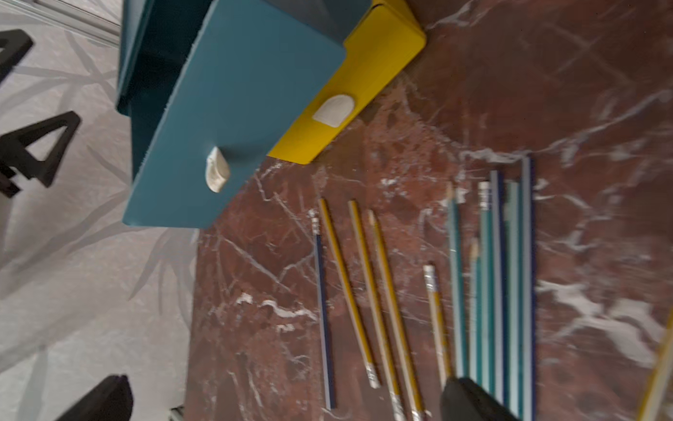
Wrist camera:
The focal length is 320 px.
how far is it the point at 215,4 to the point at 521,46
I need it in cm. approximately 22.8 cm
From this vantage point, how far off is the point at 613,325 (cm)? approximately 20.9 cm
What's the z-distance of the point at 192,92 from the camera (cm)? approximately 15.2 cm
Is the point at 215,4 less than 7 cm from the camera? no
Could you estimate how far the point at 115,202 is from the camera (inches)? approximately 24.1 in
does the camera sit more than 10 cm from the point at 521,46 yes
